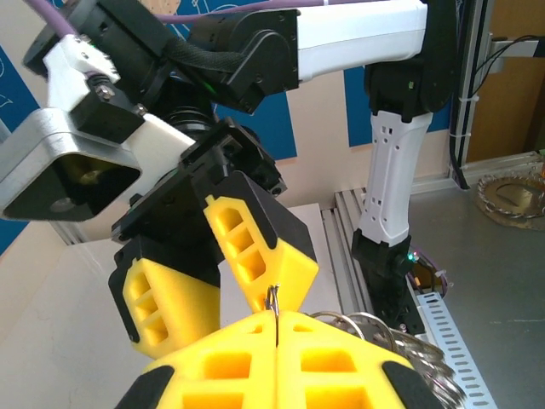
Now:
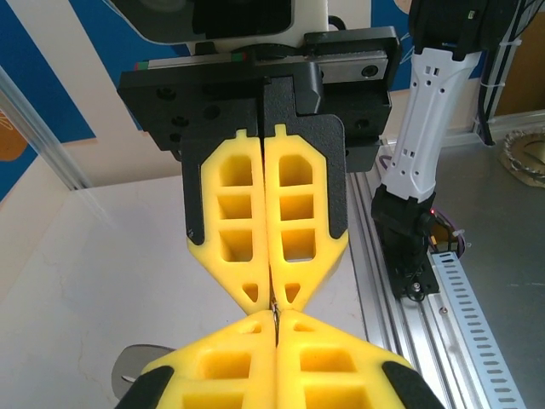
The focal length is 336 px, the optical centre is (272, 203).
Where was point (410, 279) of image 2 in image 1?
[395, 320]
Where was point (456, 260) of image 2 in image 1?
[440, 300]
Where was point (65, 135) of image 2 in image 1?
hidden
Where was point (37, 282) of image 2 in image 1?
[28, 338]
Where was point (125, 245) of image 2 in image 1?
hidden
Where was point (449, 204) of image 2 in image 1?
[430, 245]
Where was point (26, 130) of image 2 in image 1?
hidden
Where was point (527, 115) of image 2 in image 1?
[497, 161]
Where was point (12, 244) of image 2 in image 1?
[6, 300]
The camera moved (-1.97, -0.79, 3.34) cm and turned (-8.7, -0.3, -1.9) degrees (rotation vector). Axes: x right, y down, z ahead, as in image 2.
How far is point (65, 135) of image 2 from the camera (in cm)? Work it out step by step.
In image 1: hidden, so can't triangulate
Estimated depth ≈ 81.5 cm
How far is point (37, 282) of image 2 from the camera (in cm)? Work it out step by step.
In image 1: (28, 338)
Lens distortion: small
Without the rotation = (28, 338) rotated by (8.7, 0.3, 1.9) degrees = (38, 274)
Disparity in y = 274 - 282 = -8 px, too small to triangulate
Estimated depth ≈ 69.6 cm
